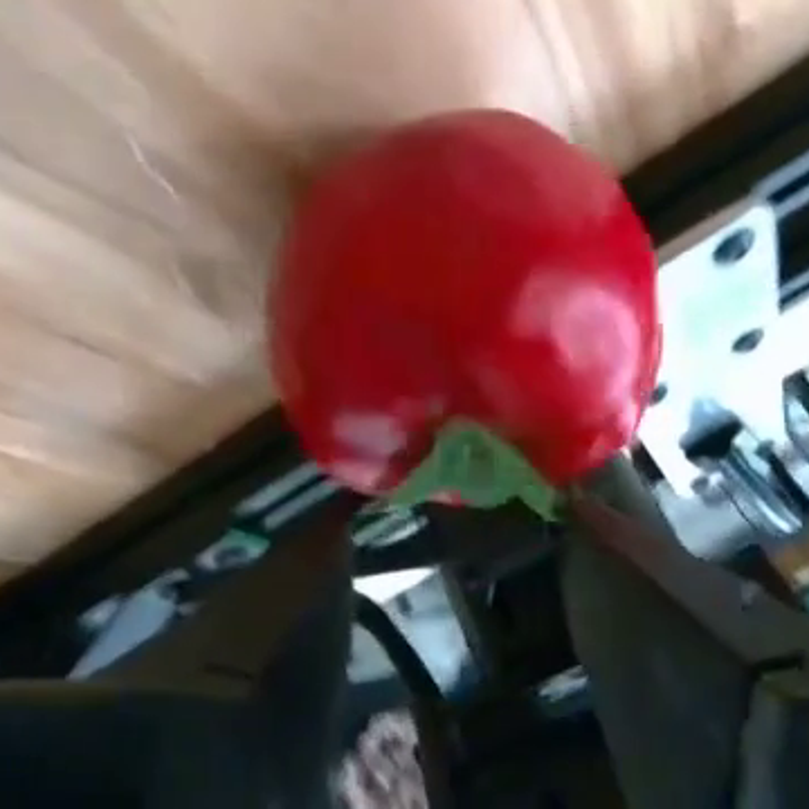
In reality, the red tomato at 466,311 is 56 millimetres wide.
